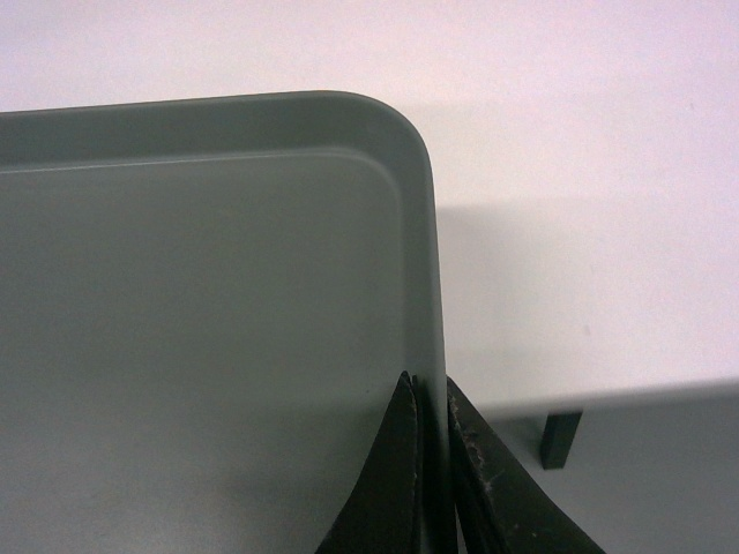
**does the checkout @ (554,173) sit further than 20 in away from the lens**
No.

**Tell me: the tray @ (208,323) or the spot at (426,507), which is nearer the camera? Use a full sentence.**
The nearer to the camera, of the tray @ (208,323) and the spot at (426,507), is the spot at (426,507).

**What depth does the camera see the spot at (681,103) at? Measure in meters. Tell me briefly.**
The spot at (681,103) sits 0.253 m from the camera.

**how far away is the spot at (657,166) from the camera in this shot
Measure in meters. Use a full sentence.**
Looking through the camera, the spot at (657,166) is about 0.228 m away.

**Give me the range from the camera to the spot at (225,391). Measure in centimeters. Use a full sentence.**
In camera coordinates, the spot at (225,391) has a depth of 10.9 cm.

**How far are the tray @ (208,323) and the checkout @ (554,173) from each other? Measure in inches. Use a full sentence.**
Taking depth into account, the tray @ (208,323) and the checkout @ (554,173) are 7.2 in apart.

